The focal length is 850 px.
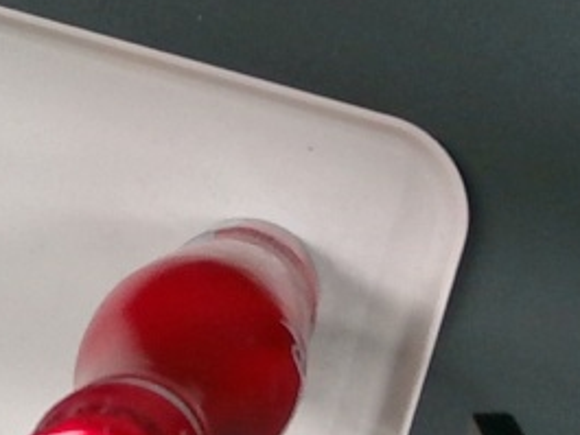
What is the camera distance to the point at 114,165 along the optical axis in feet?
0.999

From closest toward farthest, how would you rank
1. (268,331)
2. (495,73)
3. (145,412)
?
1. (145,412)
2. (268,331)
3. (495,73)

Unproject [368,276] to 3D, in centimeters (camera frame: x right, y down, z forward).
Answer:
(2.8, 2.0, 30.3)

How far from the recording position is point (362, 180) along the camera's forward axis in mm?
301

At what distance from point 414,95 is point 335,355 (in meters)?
0.097

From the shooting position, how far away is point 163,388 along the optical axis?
0.463 feet

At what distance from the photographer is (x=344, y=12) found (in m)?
0.298

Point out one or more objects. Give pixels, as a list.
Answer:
- coke bottle (189, 394)

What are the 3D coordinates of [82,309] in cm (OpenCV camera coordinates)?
(-7.6, 3.3, 30.9)

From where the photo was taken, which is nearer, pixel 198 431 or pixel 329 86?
pixel 198 431

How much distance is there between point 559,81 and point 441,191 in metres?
0.057

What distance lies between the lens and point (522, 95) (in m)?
0.298

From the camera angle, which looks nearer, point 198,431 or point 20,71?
point 198,431

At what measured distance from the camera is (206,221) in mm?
304

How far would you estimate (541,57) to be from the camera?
0.973ft

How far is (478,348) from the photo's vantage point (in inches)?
12.03

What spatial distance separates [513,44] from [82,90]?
0.511ft

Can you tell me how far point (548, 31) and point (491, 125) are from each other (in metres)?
0.039
